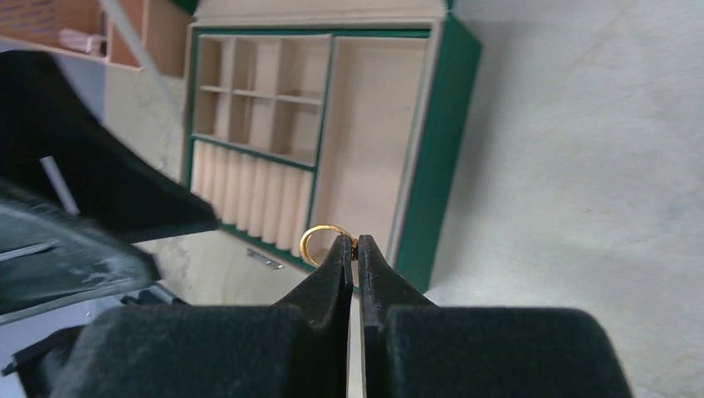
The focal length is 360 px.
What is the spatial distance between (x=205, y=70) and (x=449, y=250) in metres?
0.247

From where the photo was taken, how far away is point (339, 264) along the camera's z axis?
10.6 centimetres

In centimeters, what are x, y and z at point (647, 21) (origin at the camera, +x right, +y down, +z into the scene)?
(14.6, -9.3, 18.1)

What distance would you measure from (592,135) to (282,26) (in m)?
0.203

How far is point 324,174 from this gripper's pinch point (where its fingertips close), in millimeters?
97

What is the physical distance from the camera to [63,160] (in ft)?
0.569

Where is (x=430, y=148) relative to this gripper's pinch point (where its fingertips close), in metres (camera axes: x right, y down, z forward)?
(0.042, -0.047, 0.053)

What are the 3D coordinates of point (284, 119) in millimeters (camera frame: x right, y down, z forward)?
(-54, -62, 262)

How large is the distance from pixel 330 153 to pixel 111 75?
0.465 meters

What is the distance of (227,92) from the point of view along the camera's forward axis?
286 mm

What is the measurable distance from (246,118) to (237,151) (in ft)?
0.098

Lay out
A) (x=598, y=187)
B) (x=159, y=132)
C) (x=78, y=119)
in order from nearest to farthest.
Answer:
1. (x=78, y=119)
2. (x=598, y=187)
3. (x=159, y=132)

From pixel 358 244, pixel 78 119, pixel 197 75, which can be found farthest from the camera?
pixel 197 75

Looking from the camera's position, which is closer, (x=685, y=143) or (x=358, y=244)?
(x=358, y=244)

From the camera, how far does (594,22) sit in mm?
193

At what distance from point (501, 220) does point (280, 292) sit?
0.721 ft

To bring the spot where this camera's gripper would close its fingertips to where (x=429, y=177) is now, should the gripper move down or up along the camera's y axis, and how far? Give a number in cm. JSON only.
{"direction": "up", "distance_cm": 3.1}

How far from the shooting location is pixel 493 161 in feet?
0.749

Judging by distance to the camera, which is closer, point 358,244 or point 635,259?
point 358,244

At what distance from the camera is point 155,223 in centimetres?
18.1

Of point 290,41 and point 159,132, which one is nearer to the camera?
point 290,41

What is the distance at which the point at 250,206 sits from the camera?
28.2 cm

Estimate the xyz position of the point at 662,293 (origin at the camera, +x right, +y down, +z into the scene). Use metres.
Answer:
(0.159, 0.046, 0.186)

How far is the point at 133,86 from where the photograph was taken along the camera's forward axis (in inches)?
18.96

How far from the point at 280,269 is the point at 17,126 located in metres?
0.222

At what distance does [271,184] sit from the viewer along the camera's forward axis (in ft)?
0.869

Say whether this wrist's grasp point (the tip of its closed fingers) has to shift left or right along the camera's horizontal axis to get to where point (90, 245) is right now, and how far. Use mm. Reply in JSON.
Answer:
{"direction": "left", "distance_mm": 93}
